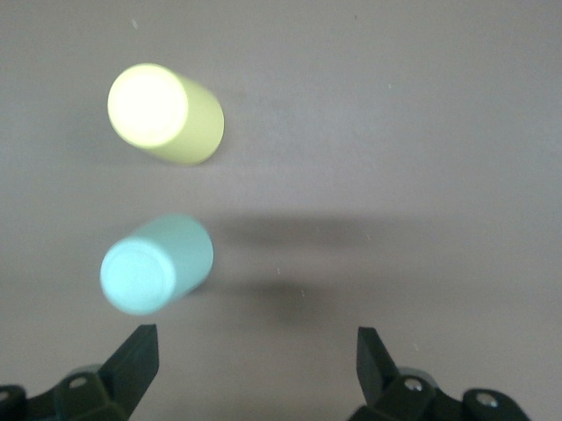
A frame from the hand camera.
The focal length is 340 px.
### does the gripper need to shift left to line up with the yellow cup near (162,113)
yep

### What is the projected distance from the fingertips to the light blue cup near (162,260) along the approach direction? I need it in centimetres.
about 8.0 centimetres

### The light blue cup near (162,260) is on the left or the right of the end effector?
left

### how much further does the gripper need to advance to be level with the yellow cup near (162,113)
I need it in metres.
about 0.083 metres

